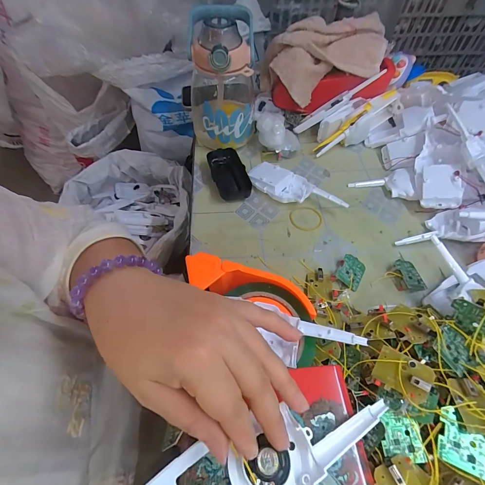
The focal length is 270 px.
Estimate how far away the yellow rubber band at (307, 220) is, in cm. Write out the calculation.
Endpoints: (289, 219), (322, 219)
Actual size: about 5.1 cm
Apparent size = 322 - 289 = 33 px
Distance = focal length * actual size / apparent size = 270 * 5.1 / 33 = 41.7 cm
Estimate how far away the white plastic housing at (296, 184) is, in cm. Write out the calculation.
Endpoints: (259, 163), (347, 207)
Actual size: about 15.6 cm
Apparent size = sqrt((347 - 259)^2 + (207 - 163)^2) = 98 px
Distance = focal length * actual size / apparent size = 270 * 15.6 / 98 = 43.0 cm
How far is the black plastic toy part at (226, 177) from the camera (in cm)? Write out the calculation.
Endpoints: (218, 148), (240, 200)
Actual size: about 9.3 cm
Apparent size = sqrt((240 - 218)^2 + (200 - 148)^2) = 56 px
Distance = focal length * actual size / apparent size = 270 * 9.3 / 56 = 44.8 cm
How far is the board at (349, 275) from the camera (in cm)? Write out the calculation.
Endpoints: (356, 257), (343, 284)
Actual size: about 4.0 cm
Apparent size = sqrt((356 - 343)^2 + (284 - 257)^2) = 30 px
Distance = focal length * actual size / apparent size = 270 * 4.0 / 30 = 36.0 cm
